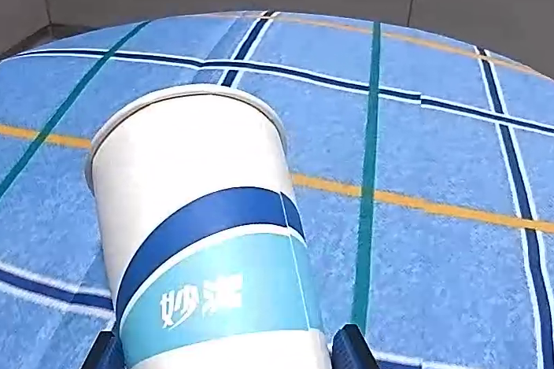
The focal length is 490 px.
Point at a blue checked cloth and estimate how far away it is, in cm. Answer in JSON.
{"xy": [506, 260], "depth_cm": 17.4}
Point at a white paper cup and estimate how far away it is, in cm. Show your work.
Position in the image: (204, 249)
Endpoints: (109, 284), (305, 243)
Size in pixels = √((305 - 109)² + (284 - 243)²) = 200 px
Physical size ≈ 4.8 cm
Depth = focal length × physical size / size in pixels = 490 × 4.8 / 200 = 11.8 cm
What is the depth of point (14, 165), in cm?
21.2
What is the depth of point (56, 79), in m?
0.262
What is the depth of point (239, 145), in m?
0.123
